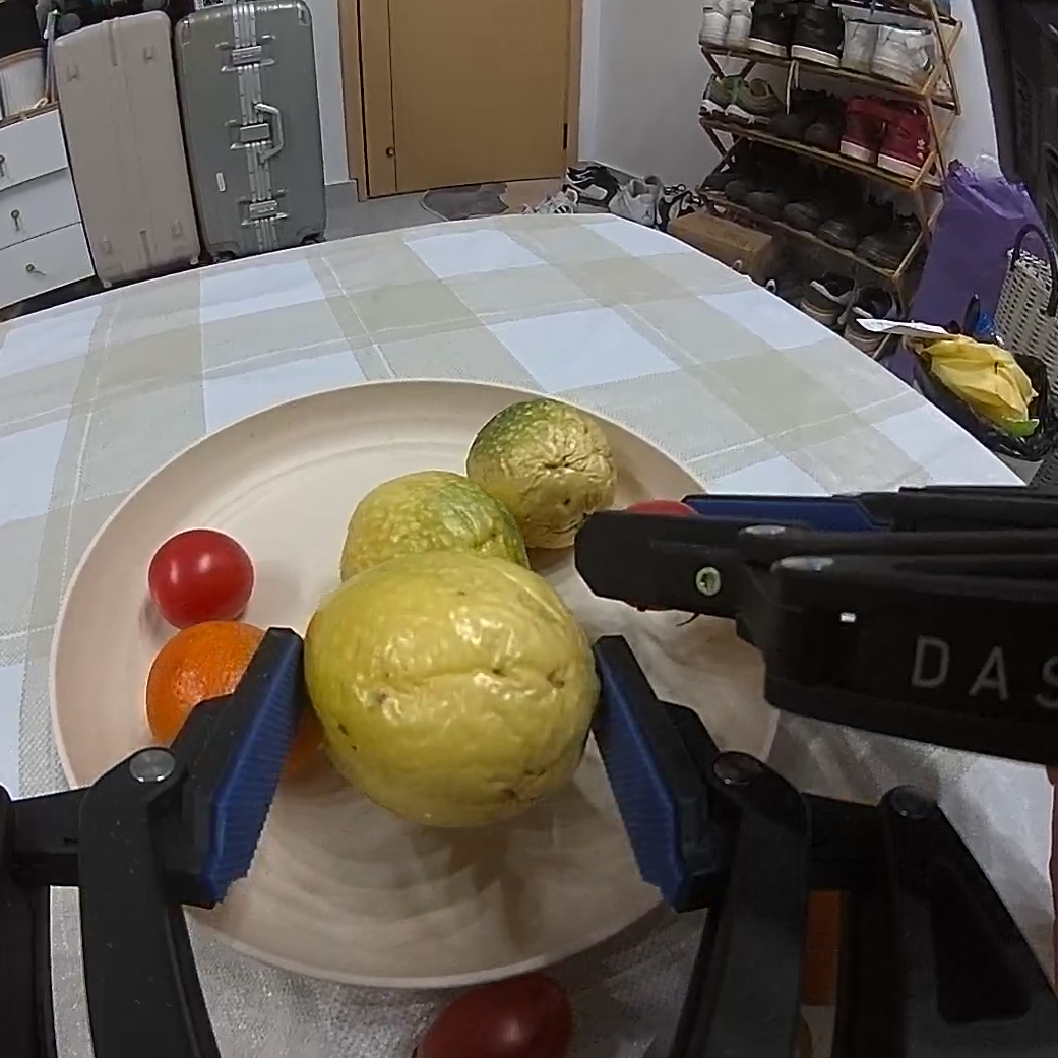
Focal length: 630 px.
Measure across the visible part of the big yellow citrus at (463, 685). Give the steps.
True size ≈ 4.7 cm
Edges: (315, 713), (594, 662)
Apparent size = √((594 − 315)² + (713 − 662)²) = 284 px
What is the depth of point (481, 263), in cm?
47.3
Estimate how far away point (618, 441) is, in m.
0.233
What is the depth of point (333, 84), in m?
2.070
